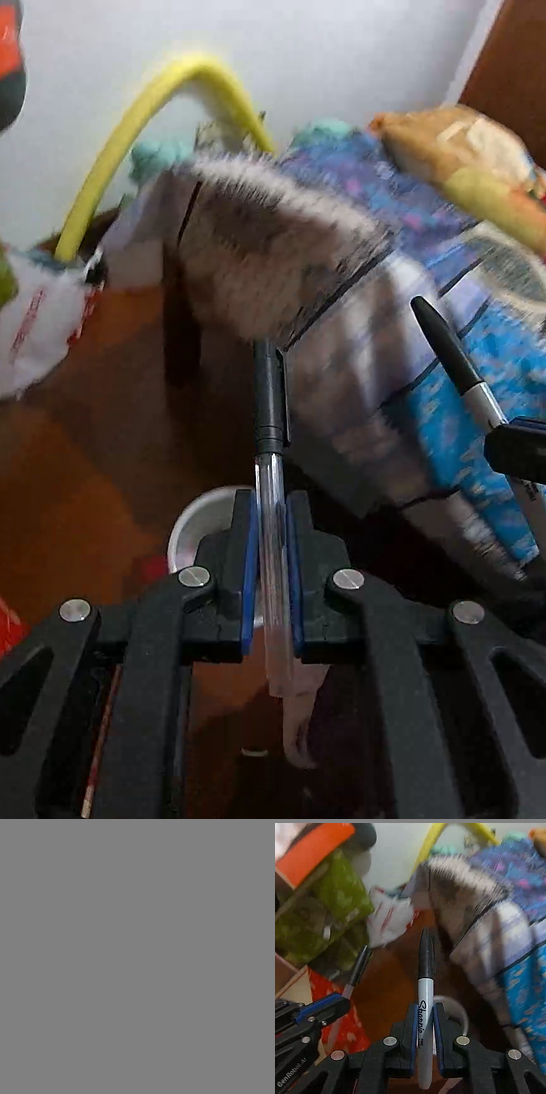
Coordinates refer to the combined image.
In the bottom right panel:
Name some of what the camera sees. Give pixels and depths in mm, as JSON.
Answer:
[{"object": "pen", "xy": [358, 967], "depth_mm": 177}, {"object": "Sharpie marker", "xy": [424, 1005], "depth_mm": 116}]

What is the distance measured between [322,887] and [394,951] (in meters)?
0.53

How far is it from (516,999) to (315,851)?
0.59 metres

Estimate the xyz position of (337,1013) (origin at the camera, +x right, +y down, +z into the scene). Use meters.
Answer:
(-0.071, 0.052, 0.145)

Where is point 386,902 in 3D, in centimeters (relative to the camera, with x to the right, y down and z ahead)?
(-12.2, -27.9, 80.2)

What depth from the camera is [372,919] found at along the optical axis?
33.90 inches

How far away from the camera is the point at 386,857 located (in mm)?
876

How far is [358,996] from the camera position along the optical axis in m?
0.83

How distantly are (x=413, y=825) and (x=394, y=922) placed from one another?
61.1cm

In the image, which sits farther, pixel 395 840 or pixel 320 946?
pixel 395 840

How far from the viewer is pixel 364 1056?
0.06 m

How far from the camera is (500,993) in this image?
30.7cm

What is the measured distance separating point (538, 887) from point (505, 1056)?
37.3 centimetres

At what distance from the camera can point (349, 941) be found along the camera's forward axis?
0.78m

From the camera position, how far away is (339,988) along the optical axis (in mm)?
749

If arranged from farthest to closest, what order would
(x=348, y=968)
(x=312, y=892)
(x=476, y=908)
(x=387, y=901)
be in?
(x=348, y=968), (x=387, y=901), (x=312, y=892), (x=476, y=908)

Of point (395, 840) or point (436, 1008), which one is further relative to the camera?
point (395, 840)

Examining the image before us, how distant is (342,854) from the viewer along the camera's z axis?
451 millimetres
